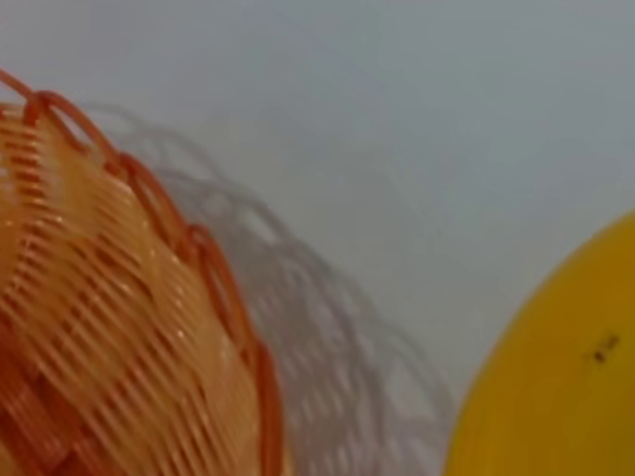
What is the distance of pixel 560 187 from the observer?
0.801 feet

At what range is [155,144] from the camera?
293 mm

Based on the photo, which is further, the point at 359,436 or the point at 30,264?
the point at 30,264

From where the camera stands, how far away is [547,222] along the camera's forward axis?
0.241 meters

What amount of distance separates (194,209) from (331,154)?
0.038m

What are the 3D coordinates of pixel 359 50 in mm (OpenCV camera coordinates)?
(10, -47, 281)

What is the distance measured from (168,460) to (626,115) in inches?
4.91

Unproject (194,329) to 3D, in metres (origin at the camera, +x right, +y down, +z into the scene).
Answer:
(-0.027, 0.020, 0.242)

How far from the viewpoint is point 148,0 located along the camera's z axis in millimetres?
318

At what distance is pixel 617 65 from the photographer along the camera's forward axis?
0.252 m

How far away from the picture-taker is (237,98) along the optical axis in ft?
0.950

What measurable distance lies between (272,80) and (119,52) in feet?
0.172

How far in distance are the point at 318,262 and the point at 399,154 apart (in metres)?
0.032

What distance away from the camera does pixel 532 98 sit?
0.841ft

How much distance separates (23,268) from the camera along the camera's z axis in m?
0.280

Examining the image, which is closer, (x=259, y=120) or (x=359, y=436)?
(x=359, y=436)

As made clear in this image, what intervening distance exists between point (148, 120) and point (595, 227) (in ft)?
0.405

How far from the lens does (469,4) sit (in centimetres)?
27.5

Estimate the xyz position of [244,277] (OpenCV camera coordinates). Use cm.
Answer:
(-1.7, 0.9, 26.5)

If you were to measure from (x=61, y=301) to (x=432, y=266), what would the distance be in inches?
3.64
